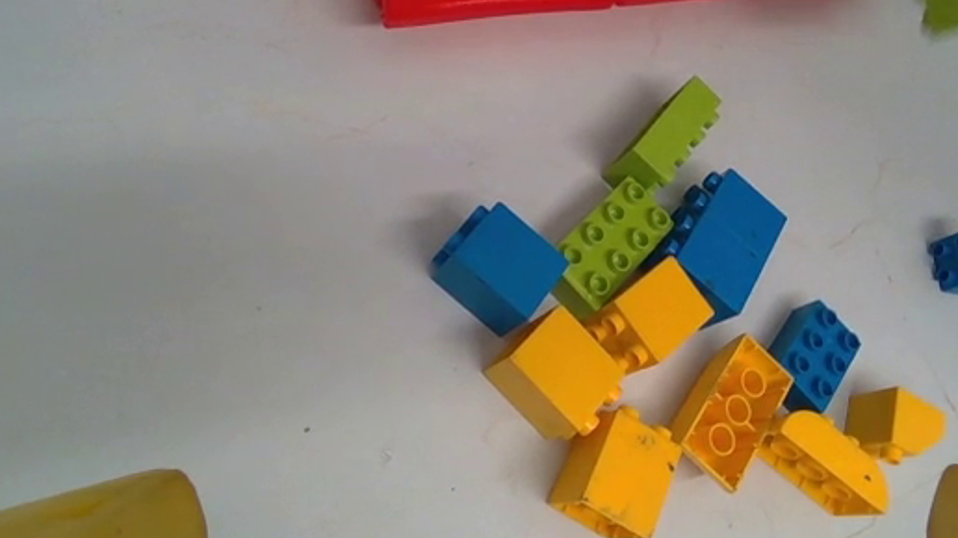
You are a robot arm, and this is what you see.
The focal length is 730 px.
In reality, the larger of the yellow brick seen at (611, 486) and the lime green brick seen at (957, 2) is the yellow brick.
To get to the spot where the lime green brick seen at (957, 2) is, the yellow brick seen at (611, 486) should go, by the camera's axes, 16 centimetres to the right, 20 centimetres up and 6 centimetres forward.
